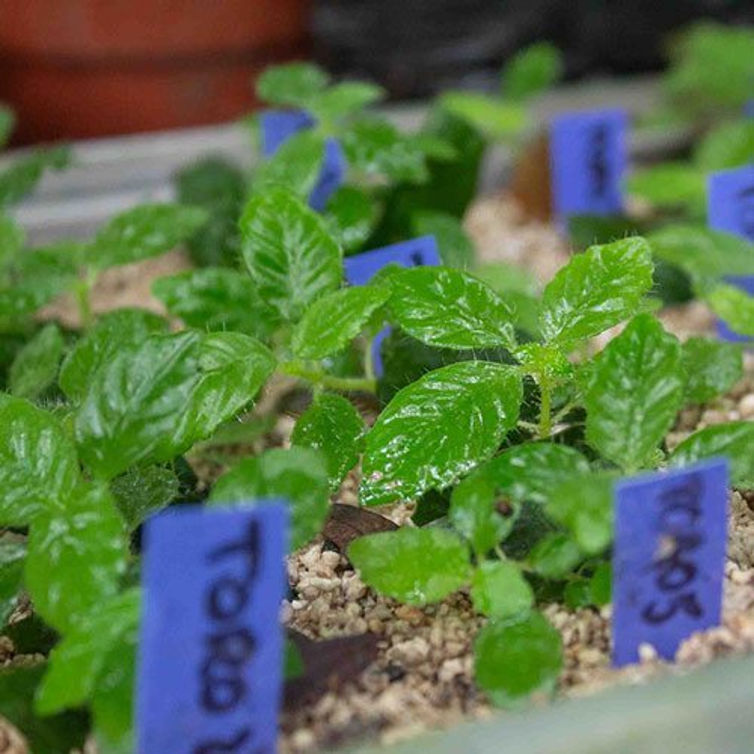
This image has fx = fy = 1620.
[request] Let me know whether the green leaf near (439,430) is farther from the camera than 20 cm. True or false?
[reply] True.
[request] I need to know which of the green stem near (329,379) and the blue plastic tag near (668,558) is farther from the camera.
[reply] The green stem.
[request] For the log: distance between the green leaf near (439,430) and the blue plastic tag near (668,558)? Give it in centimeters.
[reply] Roughly 4.2 cm.
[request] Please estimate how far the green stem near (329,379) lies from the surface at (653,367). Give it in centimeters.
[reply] Roughly 7.0 cm.
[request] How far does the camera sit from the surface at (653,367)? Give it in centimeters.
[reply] Roughly 25.2 cm.
